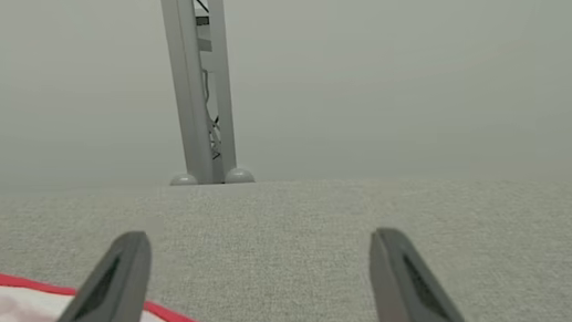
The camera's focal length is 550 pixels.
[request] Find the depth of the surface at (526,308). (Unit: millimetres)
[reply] The camera is 264 millimetres from the surface at (526,308).
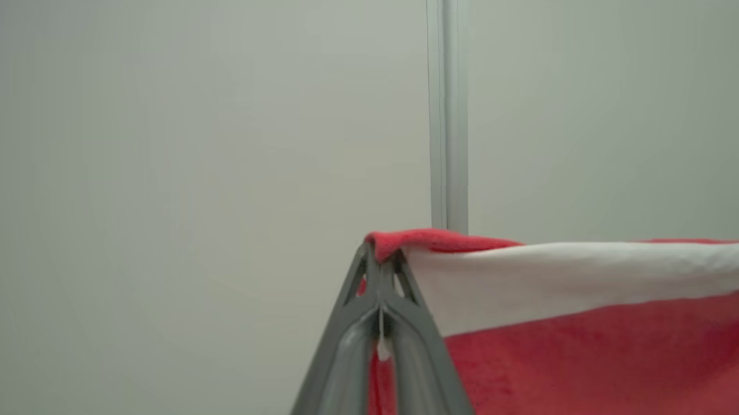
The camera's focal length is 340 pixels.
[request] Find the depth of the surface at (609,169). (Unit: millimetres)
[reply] The camera is 609 millimetres from the surface at (609,169).
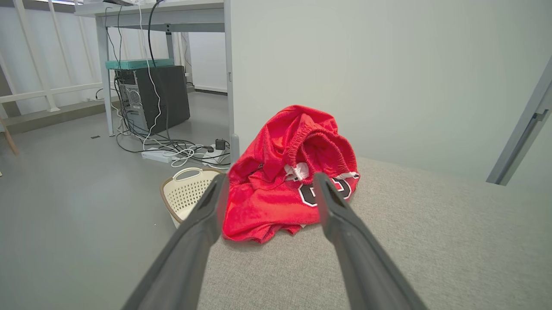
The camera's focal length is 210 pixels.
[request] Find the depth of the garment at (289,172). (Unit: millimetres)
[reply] The camera is 316 millimetres from the garment at (289,172).
